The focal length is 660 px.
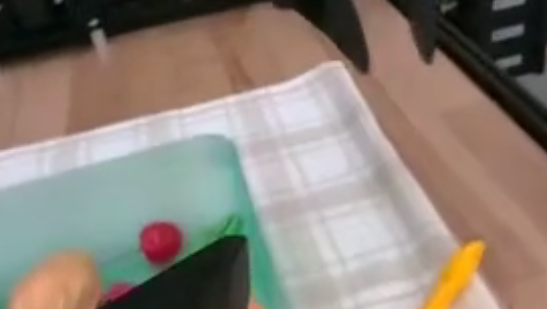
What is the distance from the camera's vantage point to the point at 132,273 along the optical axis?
402 mm

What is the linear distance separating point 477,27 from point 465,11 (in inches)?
1.10

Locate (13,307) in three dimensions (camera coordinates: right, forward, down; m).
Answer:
(-0.132, 0.354, 0.079)

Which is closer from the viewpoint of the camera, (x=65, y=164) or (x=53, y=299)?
(x=53, y=299)

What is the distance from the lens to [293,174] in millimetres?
457

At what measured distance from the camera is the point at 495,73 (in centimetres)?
52.9

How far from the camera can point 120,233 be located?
0.41 meters

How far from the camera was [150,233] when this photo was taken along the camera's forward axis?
39.9 cm

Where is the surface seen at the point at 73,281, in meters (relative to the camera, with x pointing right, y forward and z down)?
(-0.102, 0.355, 0.066)

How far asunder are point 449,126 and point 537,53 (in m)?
0.43

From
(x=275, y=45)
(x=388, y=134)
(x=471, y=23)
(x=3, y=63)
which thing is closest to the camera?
(x=388, y=134)

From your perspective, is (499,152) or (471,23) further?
(471,23)

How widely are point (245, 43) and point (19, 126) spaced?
8.57 inches

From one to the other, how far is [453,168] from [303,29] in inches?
10.98

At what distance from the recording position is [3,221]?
0.39 meters

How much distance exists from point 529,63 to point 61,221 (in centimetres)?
65.3

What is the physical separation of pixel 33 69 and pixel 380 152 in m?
0.40

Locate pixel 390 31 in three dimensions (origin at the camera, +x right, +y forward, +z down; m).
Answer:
(0.116, 0.631, -0.121)

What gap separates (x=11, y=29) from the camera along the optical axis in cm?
70.8

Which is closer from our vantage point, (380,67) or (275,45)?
(380,67)

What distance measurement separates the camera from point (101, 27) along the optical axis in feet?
2.33

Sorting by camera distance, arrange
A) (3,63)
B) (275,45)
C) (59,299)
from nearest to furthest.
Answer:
(59,299), (275,45), (3,63)

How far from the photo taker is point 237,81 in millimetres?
590
